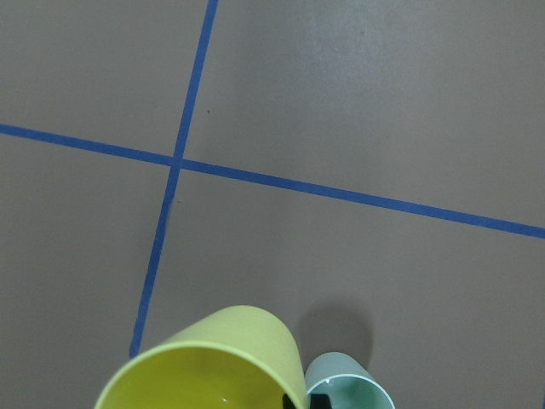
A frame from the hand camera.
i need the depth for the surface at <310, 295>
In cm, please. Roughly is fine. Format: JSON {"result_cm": 39}
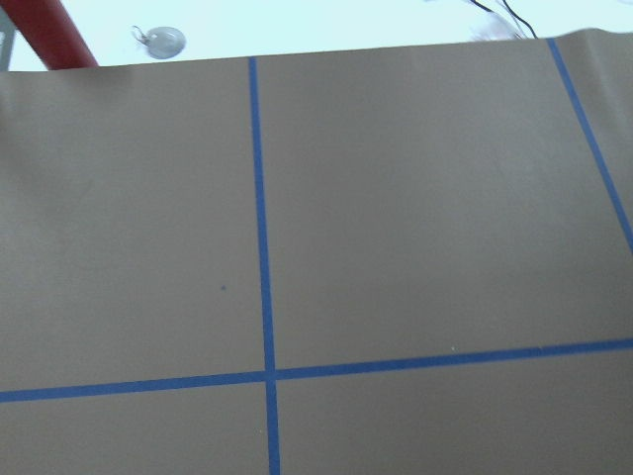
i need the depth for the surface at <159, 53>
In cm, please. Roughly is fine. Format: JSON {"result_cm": 67}
